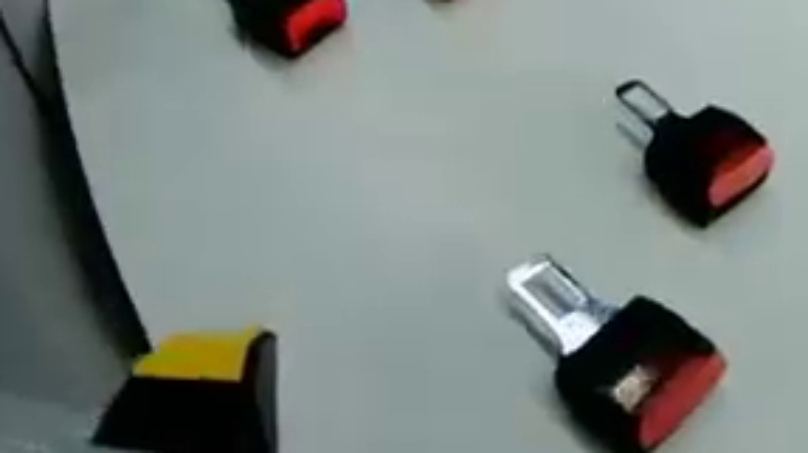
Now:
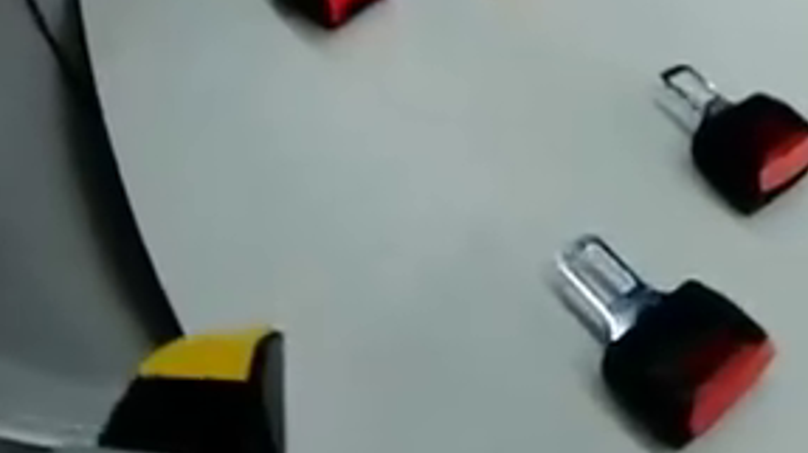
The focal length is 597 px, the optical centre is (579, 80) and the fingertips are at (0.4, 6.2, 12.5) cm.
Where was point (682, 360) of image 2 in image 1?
[632, 374]
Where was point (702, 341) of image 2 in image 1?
[651, 355]
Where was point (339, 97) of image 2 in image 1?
[300, 126]
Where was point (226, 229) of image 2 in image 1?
[199, 254]
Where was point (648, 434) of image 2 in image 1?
[603, 448]
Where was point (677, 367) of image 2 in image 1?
[626, 381]
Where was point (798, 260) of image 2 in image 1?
[756, 270]
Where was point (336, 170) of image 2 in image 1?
[300, 195]
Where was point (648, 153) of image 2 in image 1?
[604, 169]
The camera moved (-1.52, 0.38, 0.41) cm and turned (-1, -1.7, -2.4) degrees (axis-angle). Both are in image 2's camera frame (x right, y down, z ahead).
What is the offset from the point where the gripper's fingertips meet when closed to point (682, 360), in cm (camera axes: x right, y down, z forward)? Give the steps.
Same point in image 1: (632, 374)
Lens distortion: too large to triangulate
Estimated depth ~ 18.5 cm
Right of the camera ~ 3.5 cm
Down from the camera ~ 9.5 cm
From the fingertips = (right, down, depth) - fingertips = (3.5, 9.5, 18.5) - (0.4, 6.2, 12.5) = (3.1, 3.3, 6.0) cm
If I closed now, would that point be between the fingertips? no
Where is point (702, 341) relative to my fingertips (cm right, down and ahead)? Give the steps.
Same point in image 1: (651, 355)
Lens distortion: too large to triangulate
Estimated depth ~ 19.0 cm
Right of the camera ~ 4.3 cm
Down from the camera ~ 9.1 cm
From the fingertips = (right, down, depth) - fingertips = (4.3, 9.1, 19.0) - (0.4, 6.2, 12.5) = (3.9, 2.9, 6.5) cm
If I closed now, would that point be between the fingertips? no
